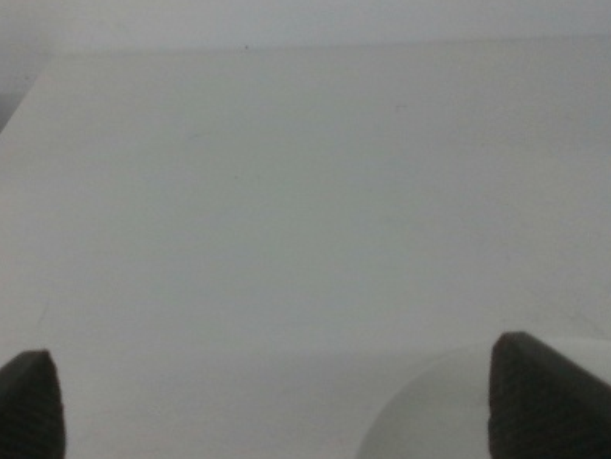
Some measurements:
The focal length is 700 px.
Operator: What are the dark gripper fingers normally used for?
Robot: grasping and holding objects
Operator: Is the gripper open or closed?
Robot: open
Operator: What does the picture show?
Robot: A mostly bare, pale grey surface with part of a round white object at the lower right and two dark gripper fingers at the bottom edge.
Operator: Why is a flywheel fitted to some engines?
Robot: It stores rotational energy to keep the engine turning smoothly.
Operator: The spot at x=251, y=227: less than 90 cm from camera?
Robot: Yes
